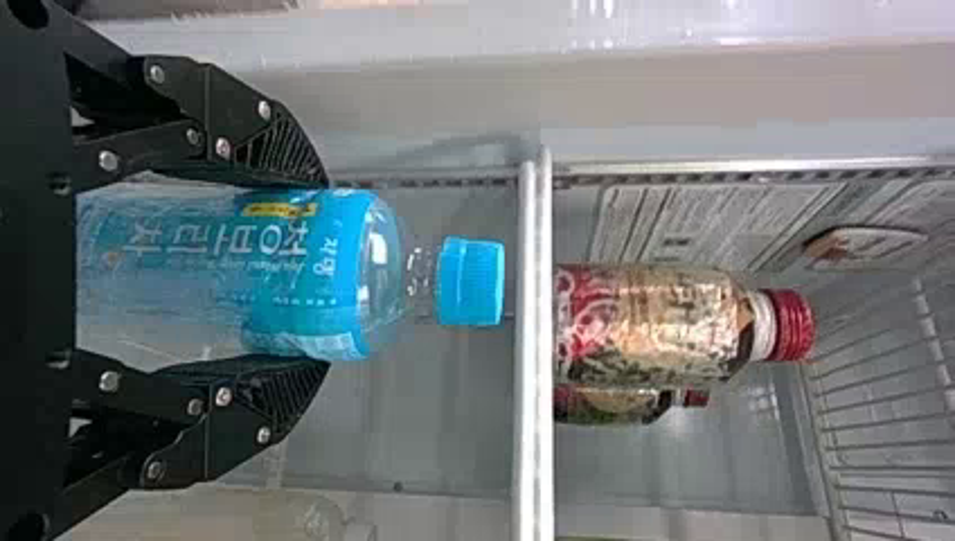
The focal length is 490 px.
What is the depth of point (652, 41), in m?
0.21
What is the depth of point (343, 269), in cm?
15.9
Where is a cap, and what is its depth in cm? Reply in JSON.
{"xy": [469, 298], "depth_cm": 17.5}
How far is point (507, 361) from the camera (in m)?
0.56
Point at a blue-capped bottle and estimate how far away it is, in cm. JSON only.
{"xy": [293, 271], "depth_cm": 15.7}
